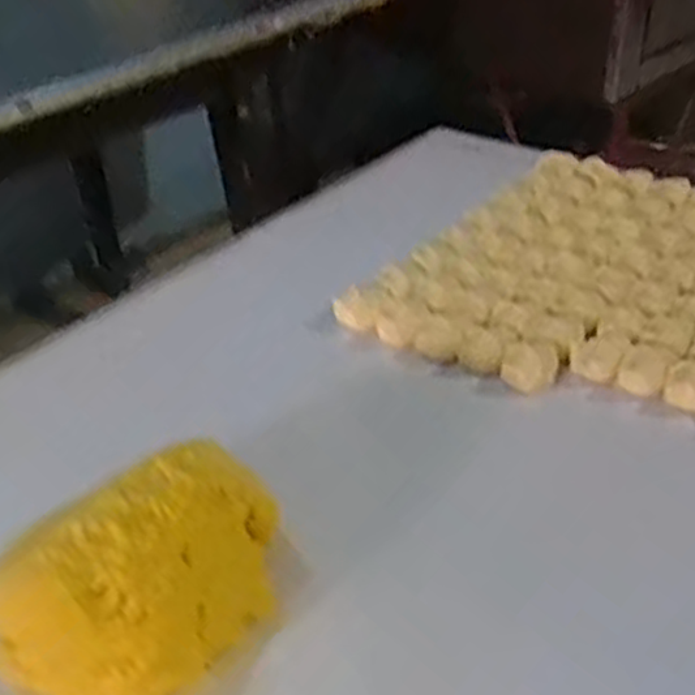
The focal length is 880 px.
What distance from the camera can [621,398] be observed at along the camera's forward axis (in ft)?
2.265

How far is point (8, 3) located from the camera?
82.60 inches

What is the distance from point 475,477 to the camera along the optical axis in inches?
29.70

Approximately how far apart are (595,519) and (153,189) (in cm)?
200.2

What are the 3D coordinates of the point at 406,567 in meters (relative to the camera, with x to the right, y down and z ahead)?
(0.053, 0.198, 0.773)

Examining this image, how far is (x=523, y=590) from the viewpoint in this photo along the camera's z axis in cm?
74.3

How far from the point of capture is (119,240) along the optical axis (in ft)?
8.428

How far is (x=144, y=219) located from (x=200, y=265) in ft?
5.351

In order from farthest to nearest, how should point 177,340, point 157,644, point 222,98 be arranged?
point 222,98
point 177,340
point 157,644

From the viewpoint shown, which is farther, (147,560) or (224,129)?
(224,129)

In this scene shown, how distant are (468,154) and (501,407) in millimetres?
467

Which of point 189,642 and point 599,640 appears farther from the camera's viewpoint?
point 599,640

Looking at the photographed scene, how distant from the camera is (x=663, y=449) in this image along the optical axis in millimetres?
666

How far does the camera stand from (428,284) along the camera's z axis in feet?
2.697

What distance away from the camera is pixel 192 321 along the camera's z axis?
0.995 m

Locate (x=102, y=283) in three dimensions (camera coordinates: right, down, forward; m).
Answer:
(-0.678, -0.166, 2.600)

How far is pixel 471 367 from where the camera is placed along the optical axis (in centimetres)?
74.4

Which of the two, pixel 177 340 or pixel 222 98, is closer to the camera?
pixel 177 340

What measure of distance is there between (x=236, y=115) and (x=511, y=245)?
1.020 metres

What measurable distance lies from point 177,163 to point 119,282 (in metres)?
0.397

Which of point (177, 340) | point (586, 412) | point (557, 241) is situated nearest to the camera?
point (586, 412)

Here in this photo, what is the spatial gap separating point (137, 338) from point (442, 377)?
0.382 metres

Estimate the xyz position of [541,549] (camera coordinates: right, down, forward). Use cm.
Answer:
(16.9, 17.5, 73.7)
